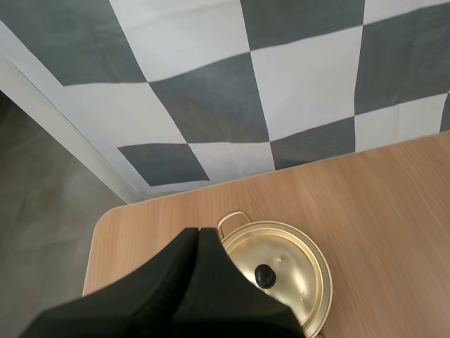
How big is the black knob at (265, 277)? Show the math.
Real size ≈ 3.0 cm
Endpoints: (265, 264), (265, 288)
Size in pixels = 288 − 264 = 24 px
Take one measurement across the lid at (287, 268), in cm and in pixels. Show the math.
Real size ≈ 15.8 cm
Endpoints: (244, 225), (329, 309)
Size in pixels = √((329 − 244)² + (309 − 225)²) = 120 px
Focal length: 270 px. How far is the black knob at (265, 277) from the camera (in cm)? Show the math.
Depth = focal length × real size ÷ size in pixels = 270 × 3.0 ÷ 24 = 33.8 cm
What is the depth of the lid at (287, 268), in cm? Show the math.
Depth = focal length × real size ÷ size in pixels = 270 × 15.8 ÷ 120 = 35.5 cm
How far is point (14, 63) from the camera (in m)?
0.398
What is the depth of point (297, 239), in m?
0.390
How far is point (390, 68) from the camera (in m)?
0.424
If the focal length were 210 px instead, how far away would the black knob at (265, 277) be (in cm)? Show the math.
Depth = focal length × real size ÷ size in pixels = 210 × 3.0 ÷ 24 = 26.2 cm
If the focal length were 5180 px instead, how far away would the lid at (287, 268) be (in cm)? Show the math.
Depth = focal length × real size ÷ size in pixels = 5180 × 15.8 ÷ 120 = 682.0 cm
